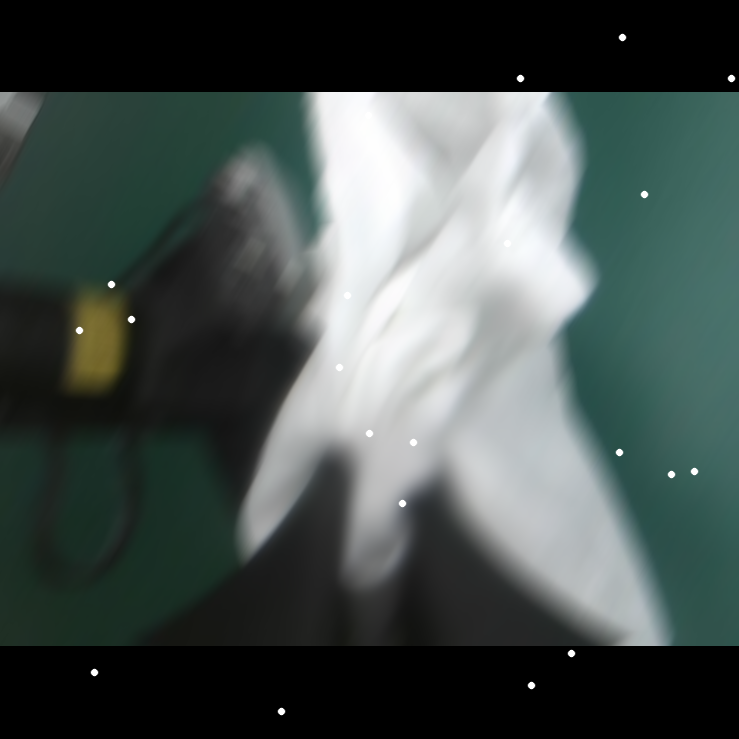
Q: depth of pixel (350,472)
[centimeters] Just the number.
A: 10.5
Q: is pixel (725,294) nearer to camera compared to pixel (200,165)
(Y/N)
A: Y.
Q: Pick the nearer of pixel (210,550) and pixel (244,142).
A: pixel (210,550)
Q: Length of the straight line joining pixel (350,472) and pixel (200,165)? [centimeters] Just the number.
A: 45.6
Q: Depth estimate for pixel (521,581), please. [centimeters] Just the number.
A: 7.3
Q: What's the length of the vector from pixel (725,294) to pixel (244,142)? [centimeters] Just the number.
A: 37.2
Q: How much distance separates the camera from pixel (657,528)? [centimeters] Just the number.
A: 28.8
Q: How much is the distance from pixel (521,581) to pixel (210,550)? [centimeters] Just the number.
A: 36.9
